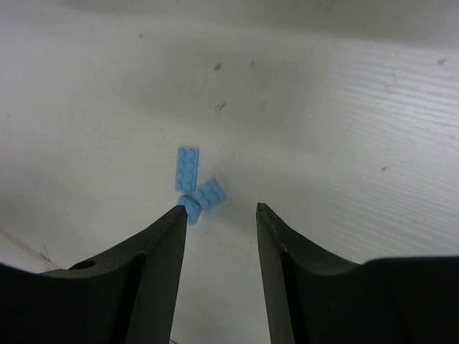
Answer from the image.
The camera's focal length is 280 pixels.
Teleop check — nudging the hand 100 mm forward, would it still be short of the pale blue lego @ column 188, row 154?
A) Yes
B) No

B

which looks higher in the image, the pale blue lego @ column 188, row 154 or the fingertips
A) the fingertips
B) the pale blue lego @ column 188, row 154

B

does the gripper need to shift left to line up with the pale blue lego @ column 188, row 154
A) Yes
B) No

A

